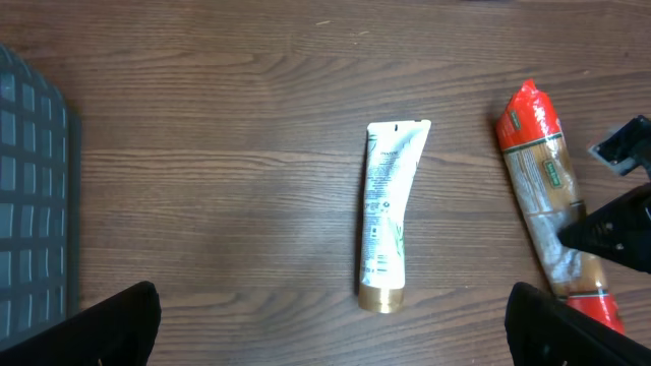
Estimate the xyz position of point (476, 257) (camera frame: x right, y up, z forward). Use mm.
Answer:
(179, -89, 397)

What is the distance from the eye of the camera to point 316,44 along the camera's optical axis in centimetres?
41.3

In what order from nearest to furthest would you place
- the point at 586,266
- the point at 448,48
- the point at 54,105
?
the point at 54,105, the point at 586,266, the point at 448,48

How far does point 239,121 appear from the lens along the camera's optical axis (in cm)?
39.2

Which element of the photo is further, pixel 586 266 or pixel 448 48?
pixel 448 48

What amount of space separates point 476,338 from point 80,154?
0.505m

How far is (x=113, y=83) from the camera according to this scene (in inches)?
15.14

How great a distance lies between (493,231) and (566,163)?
0.109 metres

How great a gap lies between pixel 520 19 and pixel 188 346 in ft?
1.910

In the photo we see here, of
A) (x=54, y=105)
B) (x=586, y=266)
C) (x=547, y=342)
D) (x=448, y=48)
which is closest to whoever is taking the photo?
(x=547, y=342)

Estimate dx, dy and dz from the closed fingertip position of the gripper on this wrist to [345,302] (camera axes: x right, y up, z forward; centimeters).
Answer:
(2.1, -10.2, 28.3)

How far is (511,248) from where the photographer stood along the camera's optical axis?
15.82 inches

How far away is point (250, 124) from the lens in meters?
0.393

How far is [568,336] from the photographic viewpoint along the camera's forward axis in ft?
0.216

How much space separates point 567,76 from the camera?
1.440 ft

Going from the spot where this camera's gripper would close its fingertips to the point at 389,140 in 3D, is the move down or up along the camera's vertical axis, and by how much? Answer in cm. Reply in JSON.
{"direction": "up", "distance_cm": 8.3}

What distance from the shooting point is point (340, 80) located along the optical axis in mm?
409

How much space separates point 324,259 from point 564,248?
0.890 feet

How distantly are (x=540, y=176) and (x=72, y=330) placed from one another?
0.429m

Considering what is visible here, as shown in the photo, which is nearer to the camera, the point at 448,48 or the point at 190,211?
the point at 190,211

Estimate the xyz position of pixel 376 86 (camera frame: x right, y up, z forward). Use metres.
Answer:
(0.061, 0.121, 0.413)

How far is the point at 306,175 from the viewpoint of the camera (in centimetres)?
39.2

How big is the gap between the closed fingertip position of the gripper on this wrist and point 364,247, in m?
0.262

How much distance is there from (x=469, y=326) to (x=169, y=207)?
0.374 m

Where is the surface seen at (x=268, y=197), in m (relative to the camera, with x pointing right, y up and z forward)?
(-0.070, -0.016, 0.385)

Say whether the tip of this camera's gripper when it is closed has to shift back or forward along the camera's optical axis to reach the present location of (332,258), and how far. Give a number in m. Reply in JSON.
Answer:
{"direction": "forward", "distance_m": 0.288}
